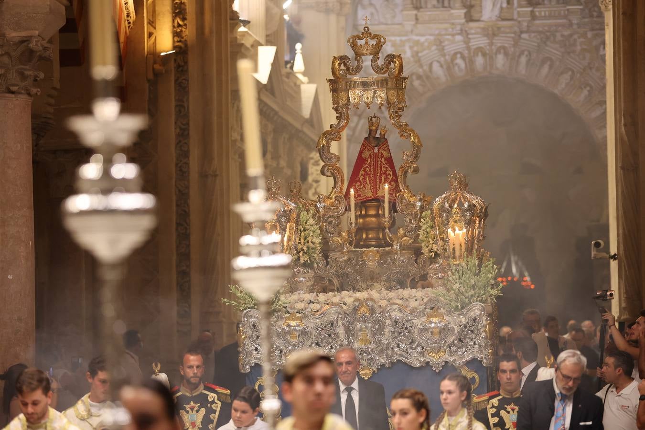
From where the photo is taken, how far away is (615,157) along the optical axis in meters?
28.3

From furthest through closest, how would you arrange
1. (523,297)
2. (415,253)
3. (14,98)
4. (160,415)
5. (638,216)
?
(523,297) → (638,216) → (415,253) → (14,98) → (160,415)

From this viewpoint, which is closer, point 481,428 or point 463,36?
point 481,428

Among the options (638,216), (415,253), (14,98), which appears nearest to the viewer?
(14,98)

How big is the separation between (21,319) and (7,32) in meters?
2.18

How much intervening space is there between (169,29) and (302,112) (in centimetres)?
1684

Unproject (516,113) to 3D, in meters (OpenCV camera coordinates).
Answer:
(5.16, -2.70, 53.25)

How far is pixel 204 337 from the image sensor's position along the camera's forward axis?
20.6 m

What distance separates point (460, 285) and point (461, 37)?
35334mm

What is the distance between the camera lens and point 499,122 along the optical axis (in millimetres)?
53406

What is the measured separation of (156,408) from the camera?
17.2 ft

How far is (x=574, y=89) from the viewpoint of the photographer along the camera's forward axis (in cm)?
5087

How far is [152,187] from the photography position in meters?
26.3

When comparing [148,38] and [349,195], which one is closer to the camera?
[349,195]

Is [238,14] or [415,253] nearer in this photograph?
[415,253]

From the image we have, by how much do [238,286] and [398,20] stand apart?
33.9 meters

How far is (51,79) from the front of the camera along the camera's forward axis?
1939cm

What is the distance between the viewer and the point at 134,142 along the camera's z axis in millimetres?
26281

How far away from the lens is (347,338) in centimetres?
1748

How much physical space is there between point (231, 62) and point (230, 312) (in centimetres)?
446

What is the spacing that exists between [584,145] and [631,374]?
125ft

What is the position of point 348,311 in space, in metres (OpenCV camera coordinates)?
(0.23, 0.85, 17.59)

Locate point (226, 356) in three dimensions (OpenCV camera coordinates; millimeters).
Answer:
(-881, 1292, 18328)
